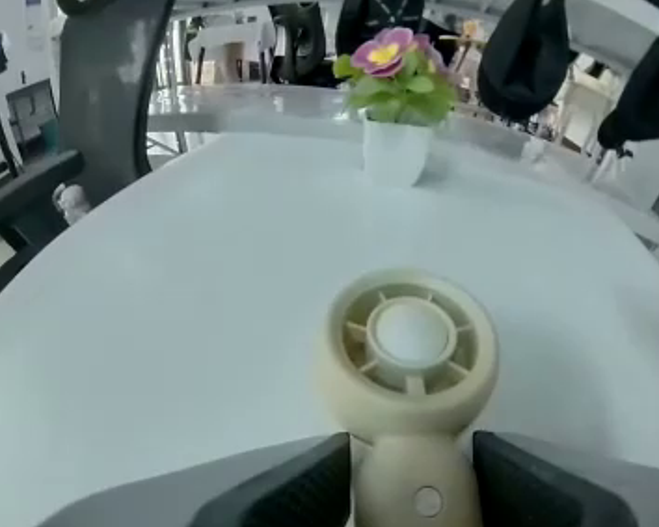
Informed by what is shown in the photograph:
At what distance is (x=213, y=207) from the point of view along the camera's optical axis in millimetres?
261

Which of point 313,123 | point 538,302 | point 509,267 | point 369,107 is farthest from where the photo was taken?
point 313,123

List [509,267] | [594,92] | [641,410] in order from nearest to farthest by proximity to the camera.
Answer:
[641,410], [509,267], [594,92]

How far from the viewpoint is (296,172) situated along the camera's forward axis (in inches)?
12.64

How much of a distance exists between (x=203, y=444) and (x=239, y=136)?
0.439 metres

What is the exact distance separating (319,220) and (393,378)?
16.7 cm

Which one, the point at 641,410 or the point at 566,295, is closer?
the point at 641,410

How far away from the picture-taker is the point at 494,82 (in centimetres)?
37.1

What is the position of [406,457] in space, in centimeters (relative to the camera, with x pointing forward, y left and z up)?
(7.8, -2.3, -6.5)

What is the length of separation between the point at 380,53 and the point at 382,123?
0.066 metres

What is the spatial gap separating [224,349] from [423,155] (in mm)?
245

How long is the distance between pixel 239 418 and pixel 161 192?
0.871ft

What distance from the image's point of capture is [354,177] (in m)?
0.309

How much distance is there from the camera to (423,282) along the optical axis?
4.61 inches

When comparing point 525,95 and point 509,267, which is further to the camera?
point 525,95

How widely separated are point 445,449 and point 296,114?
70.9 centimetres

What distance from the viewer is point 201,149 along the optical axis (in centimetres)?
39.8

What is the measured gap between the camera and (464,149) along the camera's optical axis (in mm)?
525

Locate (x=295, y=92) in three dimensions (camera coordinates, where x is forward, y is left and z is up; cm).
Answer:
(96.6, 14.4, 60.5)

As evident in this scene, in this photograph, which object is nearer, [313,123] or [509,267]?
[509,267]

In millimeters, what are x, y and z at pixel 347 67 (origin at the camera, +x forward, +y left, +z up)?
(241, -8, 181)

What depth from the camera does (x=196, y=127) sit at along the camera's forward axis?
0.694 m

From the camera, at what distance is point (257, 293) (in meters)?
0.177
